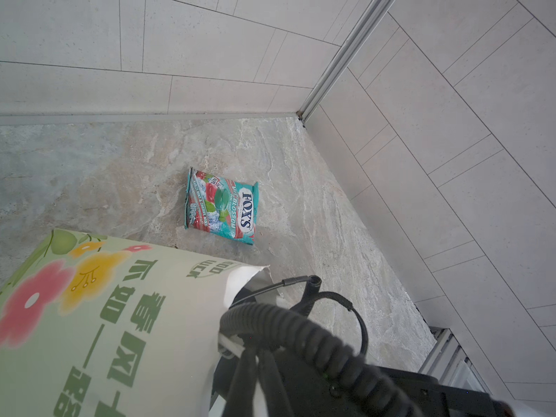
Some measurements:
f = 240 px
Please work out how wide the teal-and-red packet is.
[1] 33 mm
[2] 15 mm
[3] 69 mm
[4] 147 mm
4
